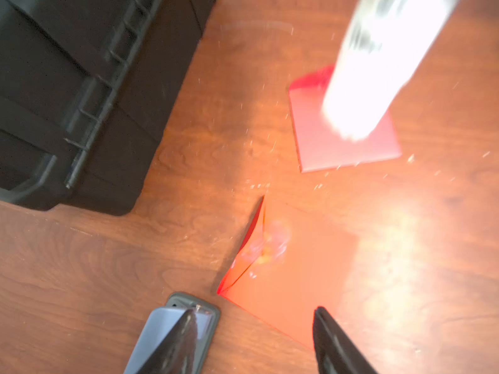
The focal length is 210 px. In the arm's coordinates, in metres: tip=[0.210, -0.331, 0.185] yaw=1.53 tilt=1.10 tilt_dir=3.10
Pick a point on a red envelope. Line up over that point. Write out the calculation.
Red envelope: pixel (285, 276)
Where the gripper would land: (259, 342)
Gap right in the image ≈ 0.033 m
Gap up in the image ≈ 0.062 m
Image right, in the arm's axes = (cos(yaw), sin(yaw)) = (cos(1.53), sin(1.53)) = (0.041, 0.999)
Image up, in the arm's axes = (-sin(yaw), cos(yaw)) = (-0.999, 0.041)
Move = gap right × image right + gap up × image up = 0.033 × (0.041, 0.999) + 0.062 × (-0.999, 0.041) = (-0.061, 0.036) m
New position = tip + move = (0.210, -0.331) + (-0.061, 0.036) = (0.149, -0.295) m
Length of the move = √((-0.061)² + 0.036²) = 0.071 m
Lined up before moving (within 0.02 m)? 0.071 ≥ 0.02, so no
